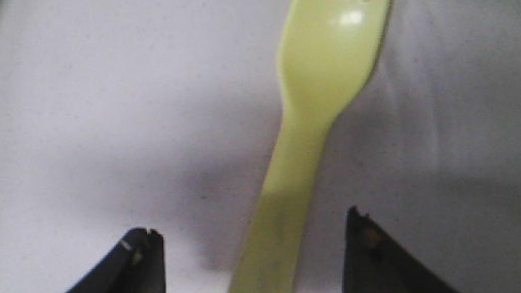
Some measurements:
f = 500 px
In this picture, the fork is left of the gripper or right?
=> Right
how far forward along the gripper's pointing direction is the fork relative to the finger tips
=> Approximately 3.4 centimetres
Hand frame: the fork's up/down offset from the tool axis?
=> 4.6 centimetres up
